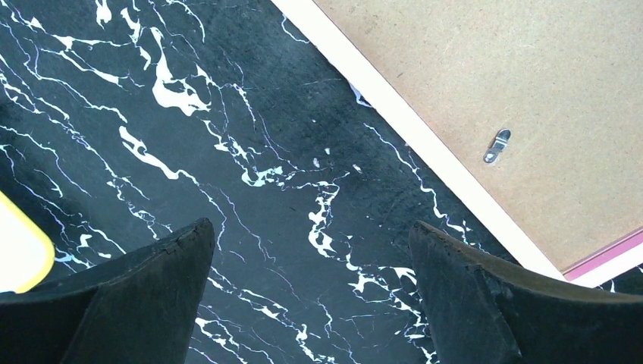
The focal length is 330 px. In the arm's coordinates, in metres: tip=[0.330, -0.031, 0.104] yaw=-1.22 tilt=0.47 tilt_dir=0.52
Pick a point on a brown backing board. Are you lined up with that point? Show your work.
Brown backing board: pixel (528, 66)
Where the gripper would land: (322, 161)
Gap right in the picture ≈ 0.120 m
Gap up in the picture ≈ 0.064 m
Picture right, in the arm's axes = (cos(yaw), sin(yaw)) = (cos(-1.22), sin(-1.22)) = (0.344, -0.939)
Picture up, in the arm's axes = (-sin(yaw), cos(yaw)) = (0.939, 0.344)
Move = gap right × picture right + gap up × picture up = 0.120 × (0.344, -0.939) + 0.064 × (0.939, 0.344) = (0.101, -0.091) m
Goal = tip + move = (0.330, -0.031) + (0.101, -0.091) = (0.431, -0.122) m
Distance to move = √(0.101² + (-0.091)²) = 0.136 m
Lined up (within 0.02 m)? 0.136 ≥ 0.02, so no
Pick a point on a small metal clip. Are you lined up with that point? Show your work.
Small metal clip: pixel (499, 144)
Where the gripper would land: (322, 161)
Gap right in the picture ≈ 0.112 m
Gap up in the picture ≈ 0.016 m
Picture right, in the arm's axes = (cos(yaw), sin(yaw)) = (cos(-1.22), sin(-1.22)) = (0.344, -0.939)
Picture up, in the arm's axes = (-sin(yaw), cos(yaw)) = (0.939, 0.344)
Move = gap right × picture right + gap up × picture up = 0.112 × (0.344, -0.939) + 0.016 × (0.939, 0.344) = (0.054, -0.100) m
Goal = tip + move = (0.330, -0.031) + (0.054, -0.100) = (0.384, -0.131) m
Distance to move = √(0.054² + (-0.100)²) = 0.114 m
Lined up (within 0.02 m)? 0.114 ≥ 0.02, so no
